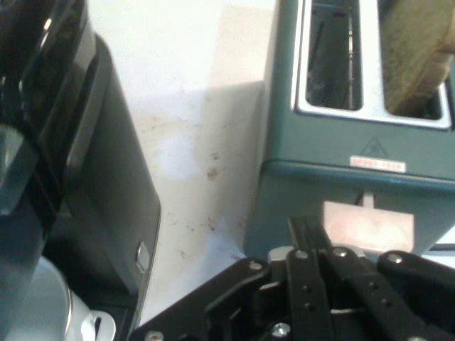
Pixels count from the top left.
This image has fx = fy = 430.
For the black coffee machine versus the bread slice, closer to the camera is the black coffee machine.
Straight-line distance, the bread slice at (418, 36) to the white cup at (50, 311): 28.7cm.
